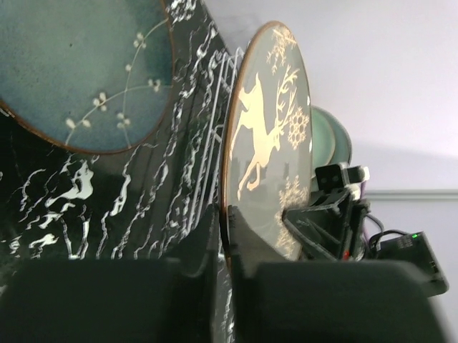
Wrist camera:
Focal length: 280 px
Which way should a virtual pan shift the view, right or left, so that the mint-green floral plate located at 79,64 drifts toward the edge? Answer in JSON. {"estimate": "right"}
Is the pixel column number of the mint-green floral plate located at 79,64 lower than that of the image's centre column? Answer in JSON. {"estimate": "yes"}
